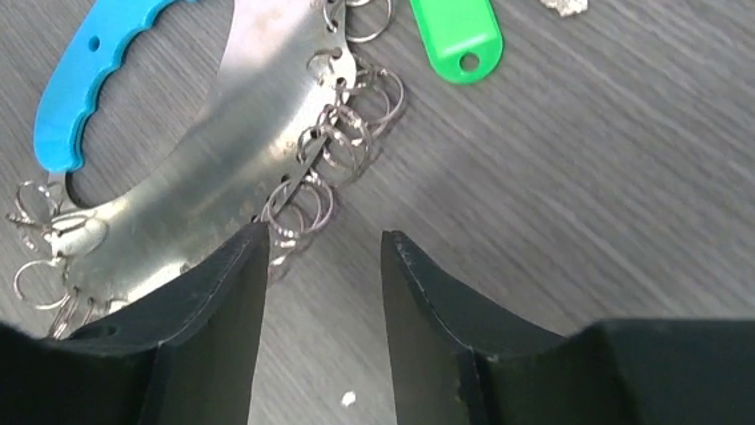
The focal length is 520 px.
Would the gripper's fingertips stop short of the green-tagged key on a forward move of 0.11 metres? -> no
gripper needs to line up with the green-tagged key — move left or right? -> right
